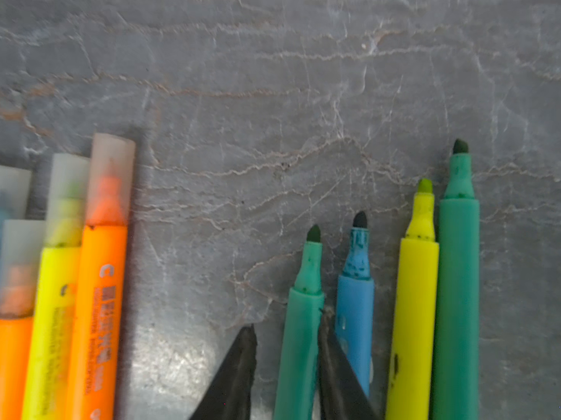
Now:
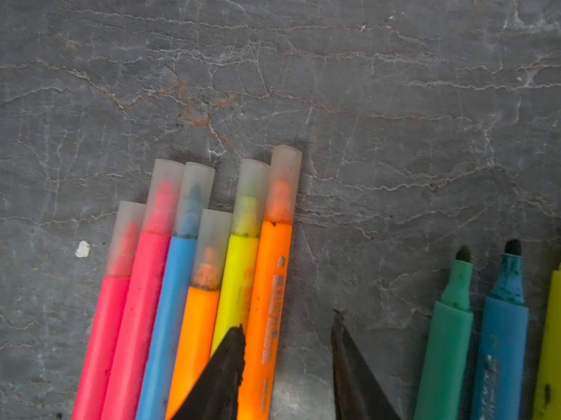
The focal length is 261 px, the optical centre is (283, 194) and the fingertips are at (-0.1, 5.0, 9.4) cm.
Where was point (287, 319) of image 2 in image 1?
[132, 333]
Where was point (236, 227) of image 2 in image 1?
[49, 237]
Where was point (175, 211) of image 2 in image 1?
out of view
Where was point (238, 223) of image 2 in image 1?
[51, 232]
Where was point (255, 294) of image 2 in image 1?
[75, 313]
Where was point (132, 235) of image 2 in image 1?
out of view
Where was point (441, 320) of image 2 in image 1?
[294, 307]
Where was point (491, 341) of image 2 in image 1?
[341, 320]
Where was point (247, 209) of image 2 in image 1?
[63, 213]
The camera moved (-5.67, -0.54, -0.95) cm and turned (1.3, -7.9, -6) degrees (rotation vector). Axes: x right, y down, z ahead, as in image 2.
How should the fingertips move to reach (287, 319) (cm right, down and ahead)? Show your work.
Match in image 1: (132, 333)
Lens distortion: small
With the camera's turn undone = (132, 333) rotated by (-1.3, 7.9, 6) degrees = (163, 317)
Disparity in x = 163 − 287 = -124 px
Pixels from centre = 163 − 283 = -120 px
Depth = (focal length × move right − pixels from centre × move ahead) ÷ disparity = (261 × (-5.67) − (-120) × (-0.95)) ÷ (-124) = (-1479.87 − 114) ÷ (-124) = -1593.87 ÷ (-124) = 12.9 cm
Right of the camera ≈ 0.2 cm
Down from the camera ≈ 5.8 cm
Offset = (right, down, depth) − fingertips = (0.2, 5.8, 12.9) − (-0.1, 5.0, 9.4) = (0.3, 0.8, 3.5) cm
Would the fingertips close on that exact spot? no
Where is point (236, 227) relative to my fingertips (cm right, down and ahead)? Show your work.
Match in image 1: (49, 237)
Lens distortion: small
With the camera's turn undone = (49, 237) rotated by (-1.3, 7.9, 6) degrees = (104, 218)
Disparity in x = 104 − 236 = -132 px
Pixels from centre = 104 − 283 = -179 px
Depth = (focal length × move right − pixels from centre × move ahead) ÷ disparity = (261 × (-5.67) − (-179) × (-0.95)) ÷ (-132) = (-1479.87 − 170.05) ÷ (-132) = -1649.92 ÷ (-132) = 12.5 cm
Right of the camera = (x − centre x) × depth ÷ focal length = (236 − 283) × 12.5 ÷ 261 = -2.3 cm
Down from the camera = (y − centre y) × depth ÷ focal length = (227 − 194) × 12.5 ÷ 261 = 1.6 cm
Offset = (right, down, depth) − fingertips = (-2.3, 1.6, 12.5) − (-0.1, 5.0, 9.4) = (-2.2, -3.4, 3.1) cm
Would the fingertips close on that exact spot? no
